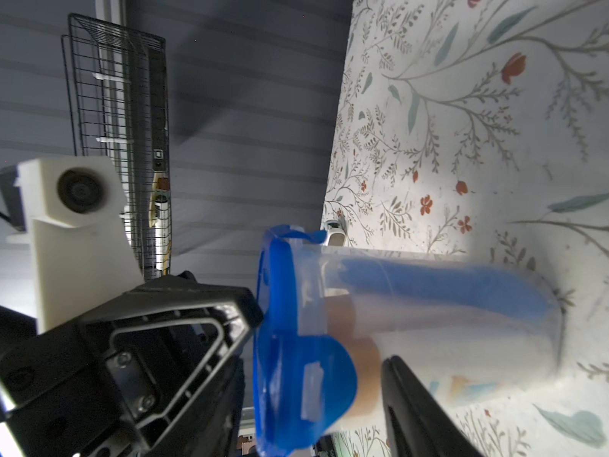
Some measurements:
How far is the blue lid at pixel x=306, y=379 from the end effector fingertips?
19 mm
